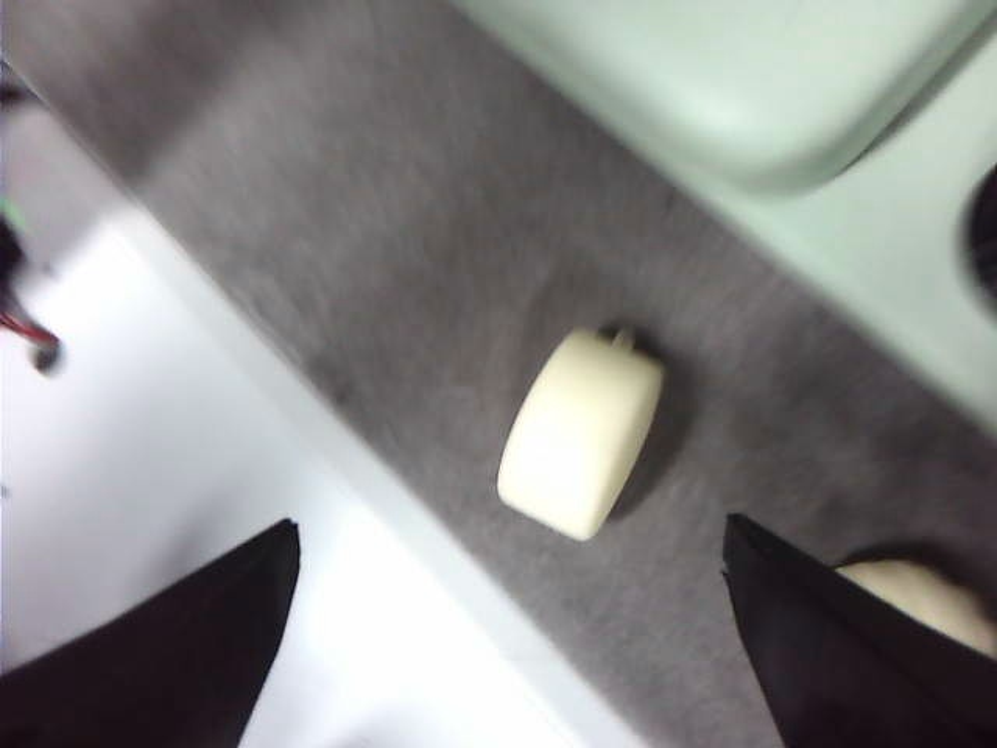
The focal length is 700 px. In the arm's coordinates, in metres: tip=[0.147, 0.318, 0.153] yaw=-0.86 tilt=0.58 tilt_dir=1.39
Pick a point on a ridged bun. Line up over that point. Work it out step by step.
Ridged bun: pixel (919, 599)
Where the gripper would land: (650, 484)
Error right in the picture ≈ 0.076 m
Error up in the picture ≈ -0.026 m
Picture right, in the arm's axes = (cos(yaw), sin(yaw)) = (cos(-0.86), sin(-0.86)) = (0.652, -0.758)
Picture up, in the arm's axes = (-sin(yaw), cos(yaw)) = (0.758, 0.652)
Move = error right · picture right + error up · picture up = 0.076 · (0.652, -0.758) + (-0.026) · (0.758, 0.652) = (0.030, -0.075) m
New position = tip + move = (0.147, 0.318) + (0.030, -0.075) = (0.177, 0.243) m
Length of the move = √(0.030² + (-0.075)²) = 0.081 m
Lined up already (within 0.02 m)? 0.081 ≥ 0.02, so no
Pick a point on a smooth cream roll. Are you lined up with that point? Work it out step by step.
Smooth cream roll: pixel (580, 432)
Where the gripper would land: (650, 484)
Error right in the picture ≈ -0.012 m
Error up in the picture ≈ 0.018 m
Picture right, in the arm's axes = (cos(yaw), sin(yaw)) = (cos(-0.86), sin(-0.86)) = (0.652, -0.758)
Picture up, in the arm's axes = (-sin(yaw), cos(yaw)) = (0.758, 0.652)
Move = error right · picture right + error up · picture up = -0.012 · (0.652, -0.758) + 0.018 · (0.758, 0.652) = (0.006, 0.021) m
New position = tip + move = (0.147, 0.318) + (0.006, 0.021) = (0.153, 0.339) m
Length of the move = √(0.006² + 0.021²) = 0.022 m
Lined up (within 0.02 m)? 0.022 ≥ 0.02, so no
